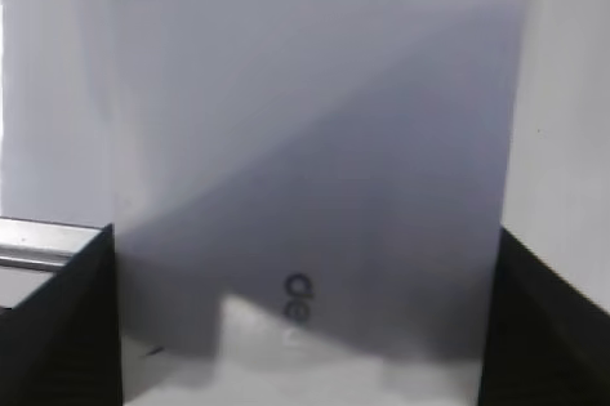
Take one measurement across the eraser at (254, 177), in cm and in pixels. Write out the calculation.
Physical span ≈ 5.9 cm
Edges: (118, 177), (504, 177)
Apparent span = 504 - 118 = 386 px
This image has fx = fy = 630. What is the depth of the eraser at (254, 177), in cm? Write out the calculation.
Distance from the camera = focal length × physical span / apparent span = 630 × 5.9 / 386 = 9.6 cm
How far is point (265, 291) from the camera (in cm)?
10.0
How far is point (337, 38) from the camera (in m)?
0.092
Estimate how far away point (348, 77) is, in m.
0.093
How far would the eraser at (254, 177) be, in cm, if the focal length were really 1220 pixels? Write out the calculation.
Distance from the camera = focal length × physical span / apparent span = 1220 × 5.9 / 386 = 18.6 cm
